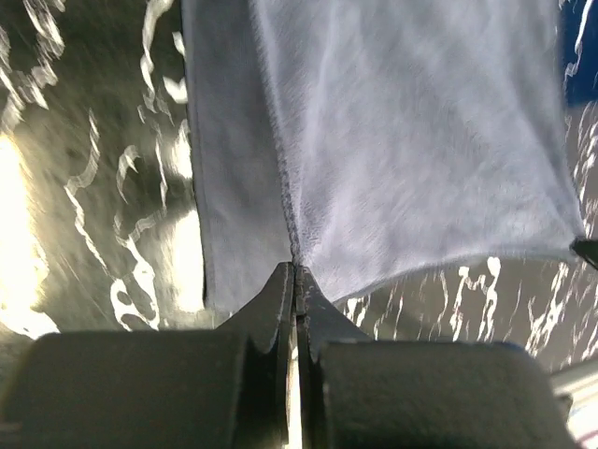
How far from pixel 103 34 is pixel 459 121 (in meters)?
0.240

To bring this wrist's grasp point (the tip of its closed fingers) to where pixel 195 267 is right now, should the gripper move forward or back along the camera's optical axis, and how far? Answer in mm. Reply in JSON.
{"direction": "forward", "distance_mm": 81}

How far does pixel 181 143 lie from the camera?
0.206 m

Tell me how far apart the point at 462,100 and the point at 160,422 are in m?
0.302

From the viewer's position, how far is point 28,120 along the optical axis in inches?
6.76

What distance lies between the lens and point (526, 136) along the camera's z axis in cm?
30.2

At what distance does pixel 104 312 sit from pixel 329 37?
0.212m

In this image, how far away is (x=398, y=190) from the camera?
0.271 meters

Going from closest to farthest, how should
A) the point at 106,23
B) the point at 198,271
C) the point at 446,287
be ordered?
the point at 106,23 < the point at 198,271 < the point at 446,287

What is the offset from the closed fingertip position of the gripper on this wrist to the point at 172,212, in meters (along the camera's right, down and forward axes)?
(-0.073, -0.028, 0.065)

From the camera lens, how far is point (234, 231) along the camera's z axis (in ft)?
0.770

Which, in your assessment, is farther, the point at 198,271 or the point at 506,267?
the point at 506,267

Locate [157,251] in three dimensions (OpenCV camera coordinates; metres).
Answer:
(-0.085, 0.014, 0.216)

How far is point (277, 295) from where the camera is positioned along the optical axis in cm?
10.5

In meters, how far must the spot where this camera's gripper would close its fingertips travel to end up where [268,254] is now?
0.103

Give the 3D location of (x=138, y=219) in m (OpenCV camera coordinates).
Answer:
(-0.092, -0.005, 0.207)

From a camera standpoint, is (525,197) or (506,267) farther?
(506,267)

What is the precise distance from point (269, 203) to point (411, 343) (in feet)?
0.691

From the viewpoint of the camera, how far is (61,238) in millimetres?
192

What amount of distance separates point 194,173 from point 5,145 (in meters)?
0.089

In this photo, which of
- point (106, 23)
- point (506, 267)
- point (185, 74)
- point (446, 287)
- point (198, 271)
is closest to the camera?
point (106, 23)

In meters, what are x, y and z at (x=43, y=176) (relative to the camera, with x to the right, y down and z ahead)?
(-0.129, -0.026, 0.181)

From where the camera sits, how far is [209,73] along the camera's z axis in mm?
202

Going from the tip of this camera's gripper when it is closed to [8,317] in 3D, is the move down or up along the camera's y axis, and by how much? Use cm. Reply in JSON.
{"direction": "down", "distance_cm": 2.8}

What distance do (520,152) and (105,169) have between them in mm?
308

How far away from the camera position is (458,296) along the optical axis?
14.16 inches

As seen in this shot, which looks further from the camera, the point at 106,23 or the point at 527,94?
the point at 527,94
